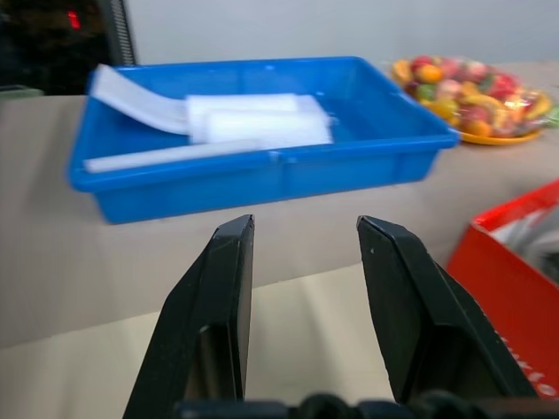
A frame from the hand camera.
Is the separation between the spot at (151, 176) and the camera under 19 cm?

No

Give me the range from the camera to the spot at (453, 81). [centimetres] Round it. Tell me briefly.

48 cm, roughly.

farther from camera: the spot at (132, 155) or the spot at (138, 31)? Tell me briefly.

Farther: the spot at (138, 31)

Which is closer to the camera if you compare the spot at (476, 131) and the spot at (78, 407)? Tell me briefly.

the spot at (78, 407)

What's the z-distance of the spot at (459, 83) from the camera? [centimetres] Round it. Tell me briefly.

Estimated at 48 cm.

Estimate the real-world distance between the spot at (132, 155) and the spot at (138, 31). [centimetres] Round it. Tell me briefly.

Just about 49 cm.

